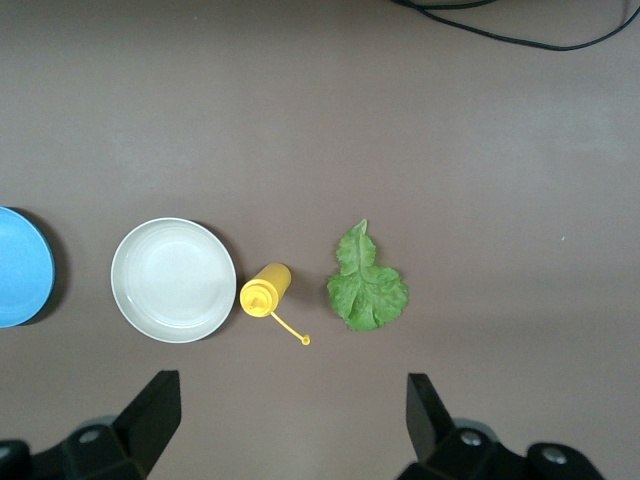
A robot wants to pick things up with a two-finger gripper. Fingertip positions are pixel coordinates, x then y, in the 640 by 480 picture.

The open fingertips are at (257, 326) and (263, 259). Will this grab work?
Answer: Yes

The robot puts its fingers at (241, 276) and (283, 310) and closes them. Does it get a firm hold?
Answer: Yes

